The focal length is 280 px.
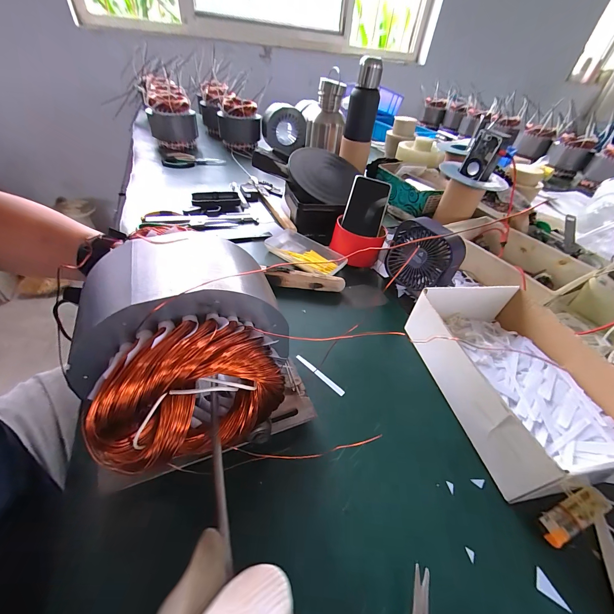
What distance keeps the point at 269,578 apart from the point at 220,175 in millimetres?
931

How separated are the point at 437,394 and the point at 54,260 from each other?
510 mm

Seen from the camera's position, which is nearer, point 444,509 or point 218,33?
point 444,509

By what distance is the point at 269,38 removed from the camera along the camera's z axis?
1504 millimetres

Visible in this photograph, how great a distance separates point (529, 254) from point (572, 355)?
1.102 ft

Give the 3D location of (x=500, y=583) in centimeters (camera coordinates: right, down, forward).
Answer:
(16.0, 22.9, 23.3)

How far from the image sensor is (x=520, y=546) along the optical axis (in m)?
0.26

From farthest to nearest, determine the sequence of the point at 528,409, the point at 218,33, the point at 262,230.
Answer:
the point at 218,33
the point at 262,230
the point at 528,409

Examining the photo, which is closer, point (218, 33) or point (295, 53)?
point (218, 33)

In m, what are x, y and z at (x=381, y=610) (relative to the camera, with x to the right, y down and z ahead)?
(0.056, 0.229, 0.213)

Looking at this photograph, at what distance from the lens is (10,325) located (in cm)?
128.9

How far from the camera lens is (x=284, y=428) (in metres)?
0.28

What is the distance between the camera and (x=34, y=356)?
1.19 meters

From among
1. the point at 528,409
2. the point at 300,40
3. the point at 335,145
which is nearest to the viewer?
the point at 528,409

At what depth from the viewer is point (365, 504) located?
269mm

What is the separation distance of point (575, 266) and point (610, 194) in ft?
0.83

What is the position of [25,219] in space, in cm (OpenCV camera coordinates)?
(-33.0, -10.3, 33.0)

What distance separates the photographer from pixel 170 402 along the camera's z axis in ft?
0.61

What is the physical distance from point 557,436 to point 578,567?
0.362 feet

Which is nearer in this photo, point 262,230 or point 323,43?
point 262,230

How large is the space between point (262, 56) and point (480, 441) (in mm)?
2167

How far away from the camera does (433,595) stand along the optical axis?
0.737 feet

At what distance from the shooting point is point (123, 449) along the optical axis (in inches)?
6.71
